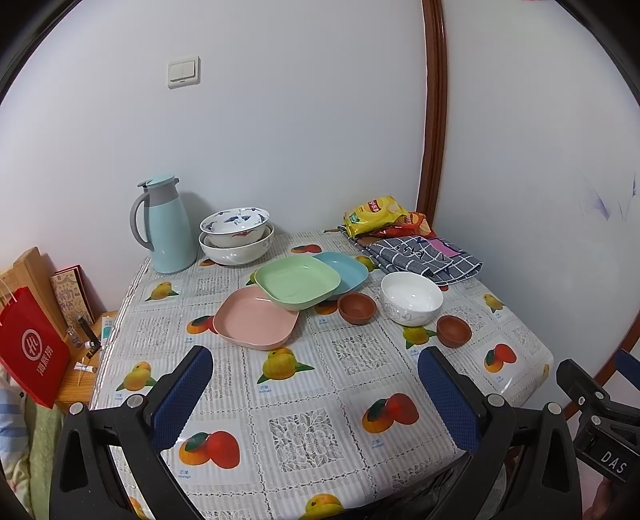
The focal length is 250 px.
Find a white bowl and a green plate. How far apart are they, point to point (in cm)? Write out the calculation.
White bowl: at (412, 299), depth ≈ 46.9 cm
Green plate: at (296, 282), depth ≈ 48.1 cm
Gap across the image ≈ 23.4 cm
Depth gap = 48.1 − 46.9 = 1.2 cm
Distance = √(gap across the image² + depth gap²) = √(23.4² + 1.2²) = 23.4 cm
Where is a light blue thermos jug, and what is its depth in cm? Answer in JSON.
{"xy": [172, 246], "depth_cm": 53.0}
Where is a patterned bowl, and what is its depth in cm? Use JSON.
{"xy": [232, 224], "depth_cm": 65.6}
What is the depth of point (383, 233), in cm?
70.4
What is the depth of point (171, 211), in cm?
49.6
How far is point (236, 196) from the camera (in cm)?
65.7
